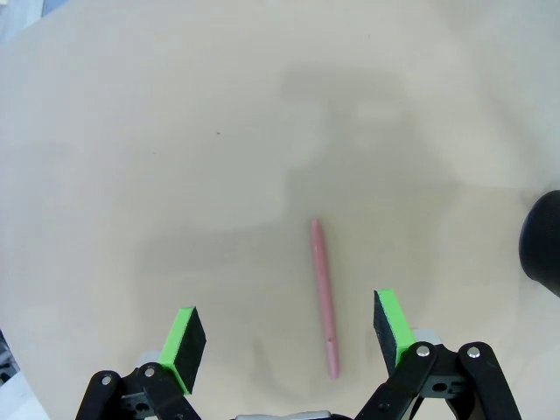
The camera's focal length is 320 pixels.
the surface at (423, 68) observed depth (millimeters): 191
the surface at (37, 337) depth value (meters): 0.304
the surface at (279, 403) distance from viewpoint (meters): 0.272
